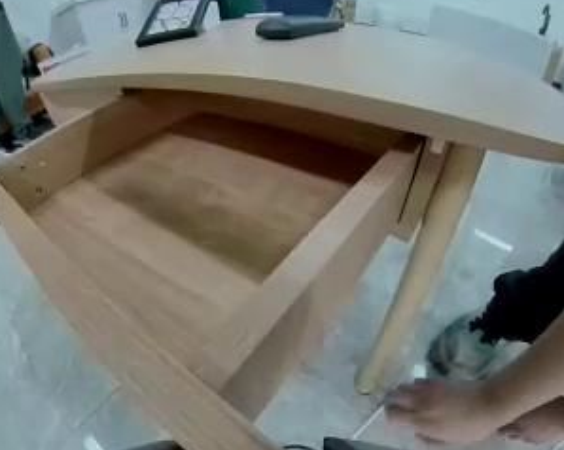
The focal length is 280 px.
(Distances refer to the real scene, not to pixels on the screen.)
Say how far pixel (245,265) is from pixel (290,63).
~0.17 m.
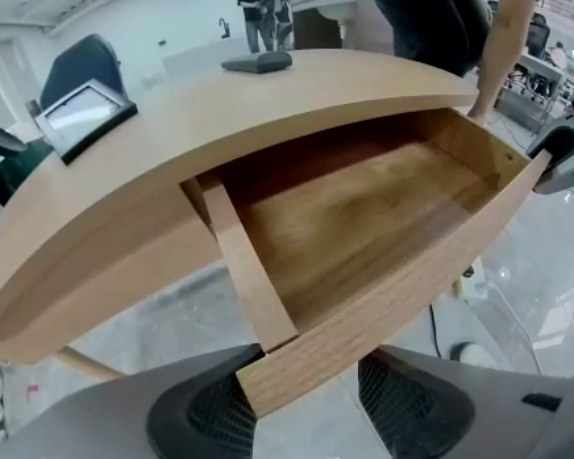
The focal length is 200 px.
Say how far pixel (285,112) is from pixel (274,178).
~0.07 m.
